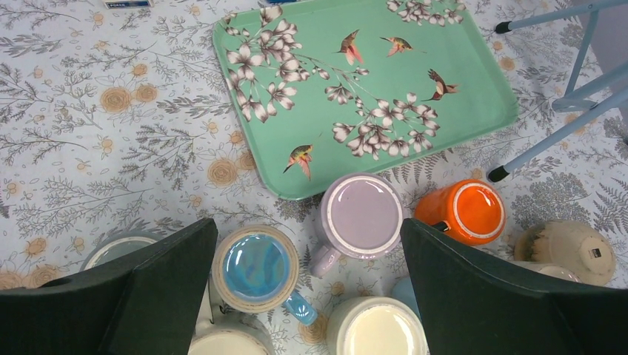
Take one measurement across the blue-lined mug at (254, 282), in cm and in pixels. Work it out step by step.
Real size ≈ 7.7 cm
Opposite edges: (219, 294), (298, 269)
Apparent size = √((298 − 219)² + (294 − 269)²) = 83 px
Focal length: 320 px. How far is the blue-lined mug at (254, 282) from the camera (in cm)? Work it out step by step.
Distance = focal length × real size ÷ apparent size = 320 × 7.7 ÷ 83 = 29.7 cm
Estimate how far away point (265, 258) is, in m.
0.31
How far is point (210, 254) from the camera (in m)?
0.14
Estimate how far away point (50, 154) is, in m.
0.41
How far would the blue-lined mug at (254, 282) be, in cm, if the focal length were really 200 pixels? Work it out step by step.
Distance = focal length × real size ÷ apparent size = 200 × 7.7 ÷ 83 = 18.6 cm
